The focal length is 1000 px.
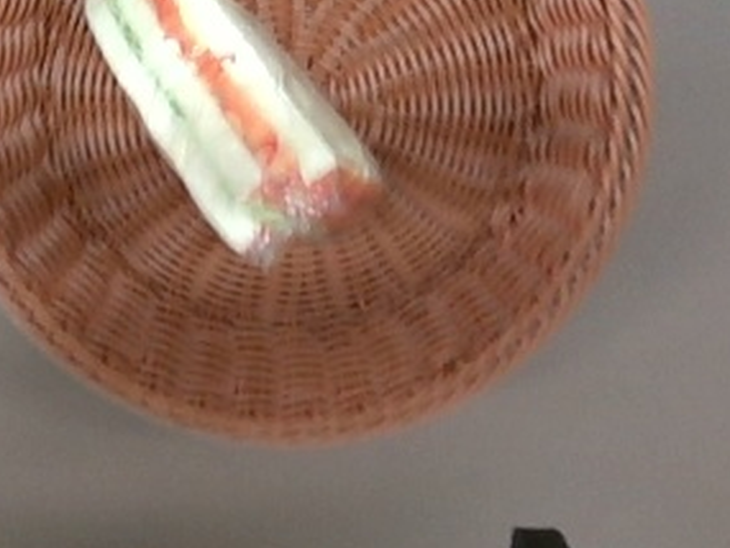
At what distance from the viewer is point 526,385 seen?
0.501 m

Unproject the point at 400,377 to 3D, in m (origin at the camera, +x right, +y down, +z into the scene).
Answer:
(0.015, 0.046, 0.451)

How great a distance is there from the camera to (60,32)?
1.379ft

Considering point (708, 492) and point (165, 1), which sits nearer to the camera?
point (165, 1)

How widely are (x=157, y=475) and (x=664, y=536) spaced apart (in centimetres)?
26.5

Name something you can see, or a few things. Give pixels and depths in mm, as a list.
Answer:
- basket (498, 290): 447 mm
- sandwich (221, 96): 346 mm

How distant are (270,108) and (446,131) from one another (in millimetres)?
128

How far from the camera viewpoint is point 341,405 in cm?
44.6

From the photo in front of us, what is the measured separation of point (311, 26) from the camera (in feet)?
1.377

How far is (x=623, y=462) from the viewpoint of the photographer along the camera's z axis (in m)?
0.519

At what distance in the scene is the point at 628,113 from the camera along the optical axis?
40.4cm

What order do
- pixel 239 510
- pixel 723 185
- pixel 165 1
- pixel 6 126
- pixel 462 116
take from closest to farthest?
pixel 165 1 < pixel 6 126 < pixel 462 116 < pixel 723 185 < pixel 239 510

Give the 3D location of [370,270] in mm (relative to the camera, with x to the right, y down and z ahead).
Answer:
(2, -2, 462)

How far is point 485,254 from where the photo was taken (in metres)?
0.458

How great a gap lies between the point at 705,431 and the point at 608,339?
0.074 m

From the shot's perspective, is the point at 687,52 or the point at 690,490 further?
the point at 690,490

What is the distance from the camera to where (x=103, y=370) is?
0.425 meters

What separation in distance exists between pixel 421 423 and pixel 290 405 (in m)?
0.085
